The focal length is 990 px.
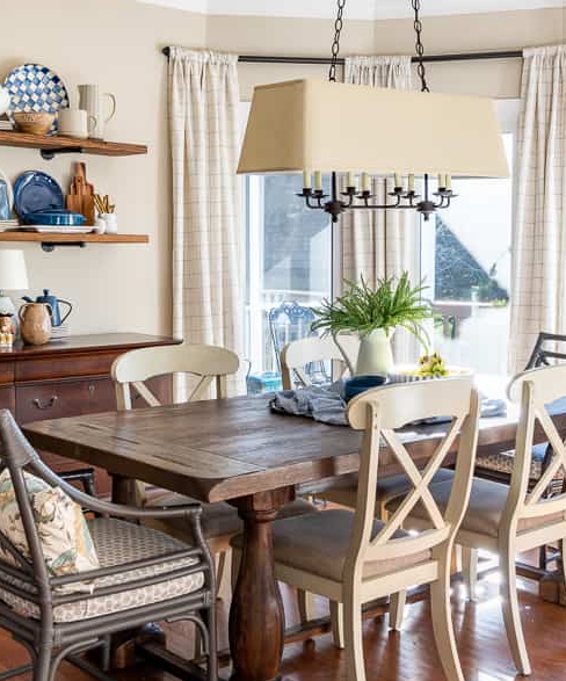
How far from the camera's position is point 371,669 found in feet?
10.5

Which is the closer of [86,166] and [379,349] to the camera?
[379,349]

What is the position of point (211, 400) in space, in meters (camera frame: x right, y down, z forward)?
(-0.26, 0.22, 3.54)

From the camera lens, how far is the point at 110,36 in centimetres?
500

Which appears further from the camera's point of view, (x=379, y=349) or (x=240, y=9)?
(x=240, y=9)

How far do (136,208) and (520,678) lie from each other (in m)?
3.09

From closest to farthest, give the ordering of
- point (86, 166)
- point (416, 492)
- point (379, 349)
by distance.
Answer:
point (416, 492) → point (379, 349) → point (86, 166)

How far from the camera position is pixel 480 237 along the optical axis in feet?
18.6

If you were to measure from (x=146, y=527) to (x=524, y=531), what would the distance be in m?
1.21

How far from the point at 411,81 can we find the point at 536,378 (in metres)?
2.95

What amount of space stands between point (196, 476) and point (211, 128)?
3184 mm

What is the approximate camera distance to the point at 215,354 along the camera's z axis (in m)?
3.80

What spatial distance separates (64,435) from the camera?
296 cm

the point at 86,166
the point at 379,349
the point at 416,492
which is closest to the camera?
the point at 416,492

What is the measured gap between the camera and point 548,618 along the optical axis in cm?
365

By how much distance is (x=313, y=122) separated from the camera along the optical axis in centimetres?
282

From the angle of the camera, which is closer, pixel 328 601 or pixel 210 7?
pixel 328 601

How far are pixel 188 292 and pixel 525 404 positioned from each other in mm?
2657

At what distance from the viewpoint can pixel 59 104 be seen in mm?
4786

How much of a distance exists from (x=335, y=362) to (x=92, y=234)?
149cm

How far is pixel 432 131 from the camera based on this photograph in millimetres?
3084

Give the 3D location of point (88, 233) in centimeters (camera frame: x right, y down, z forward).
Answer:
(-95, -52, 475)

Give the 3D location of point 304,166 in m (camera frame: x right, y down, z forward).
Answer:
(0.06, -0.50, 2.81)
